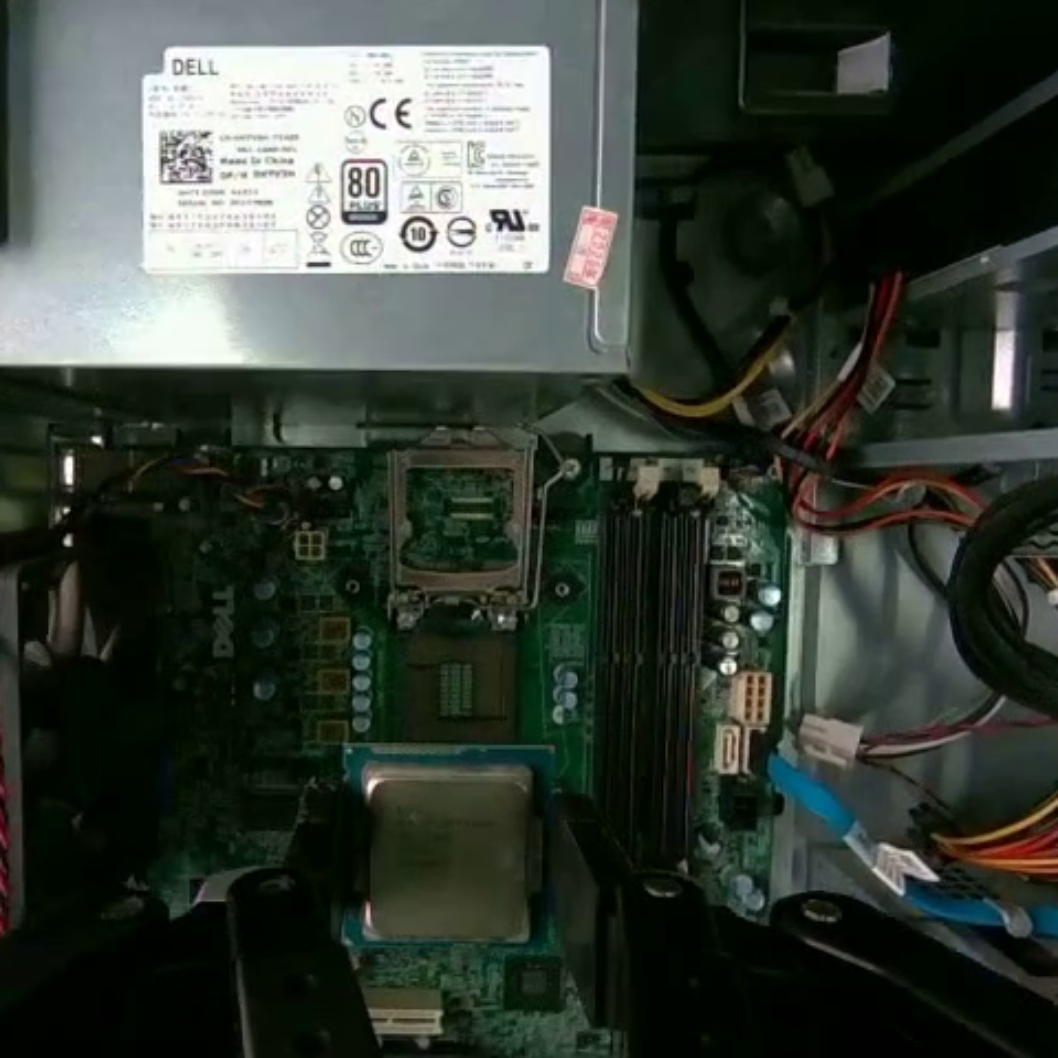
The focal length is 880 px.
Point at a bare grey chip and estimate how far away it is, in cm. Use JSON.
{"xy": [450, 856], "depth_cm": 15.7}
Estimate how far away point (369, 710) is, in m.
0.31
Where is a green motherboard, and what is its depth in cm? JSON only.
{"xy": [298, 664], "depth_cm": 31.5}
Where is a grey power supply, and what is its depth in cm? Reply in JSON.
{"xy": [289, 179], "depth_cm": 16.6}
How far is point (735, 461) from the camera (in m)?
0.31
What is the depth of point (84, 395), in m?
0.23
